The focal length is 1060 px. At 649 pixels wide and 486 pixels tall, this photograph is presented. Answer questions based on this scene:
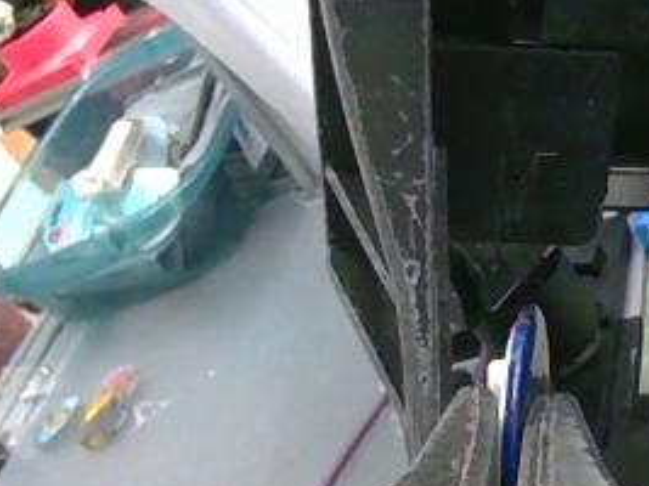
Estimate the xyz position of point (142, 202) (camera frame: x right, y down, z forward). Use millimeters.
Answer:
(-133, -30, 861)

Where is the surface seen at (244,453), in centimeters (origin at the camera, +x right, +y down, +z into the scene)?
(-4.6, 12.9, 67.0)

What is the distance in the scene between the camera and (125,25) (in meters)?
1.443

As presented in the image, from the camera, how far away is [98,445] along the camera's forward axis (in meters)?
0.778

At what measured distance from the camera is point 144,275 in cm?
87.4

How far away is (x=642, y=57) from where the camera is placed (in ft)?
0.652

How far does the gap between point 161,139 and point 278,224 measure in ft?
0.436

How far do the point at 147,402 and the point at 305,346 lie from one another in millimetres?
138

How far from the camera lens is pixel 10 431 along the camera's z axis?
866 mm

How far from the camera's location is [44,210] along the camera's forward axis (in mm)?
956

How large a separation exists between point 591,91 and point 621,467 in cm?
31.4

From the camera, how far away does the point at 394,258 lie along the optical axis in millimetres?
181

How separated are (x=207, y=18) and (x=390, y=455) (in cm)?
25.0

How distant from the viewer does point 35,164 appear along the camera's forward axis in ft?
3.311

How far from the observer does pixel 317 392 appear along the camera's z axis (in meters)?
0.670

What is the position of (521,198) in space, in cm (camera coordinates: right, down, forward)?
(4.1, -0.9, 21.8)
